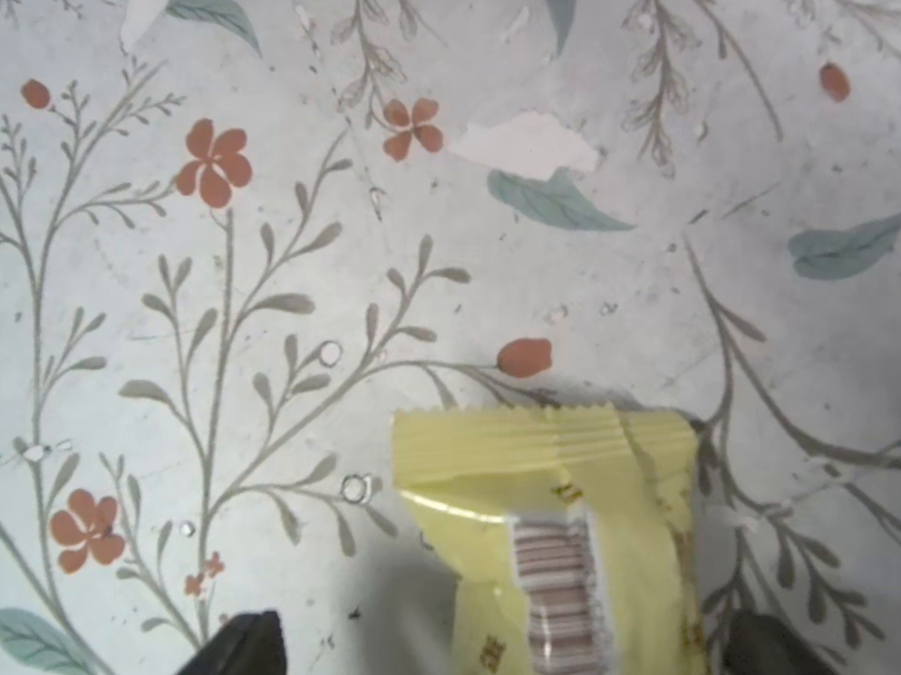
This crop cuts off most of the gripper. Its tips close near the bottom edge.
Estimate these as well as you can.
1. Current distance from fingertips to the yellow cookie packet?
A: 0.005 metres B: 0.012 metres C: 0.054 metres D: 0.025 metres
D
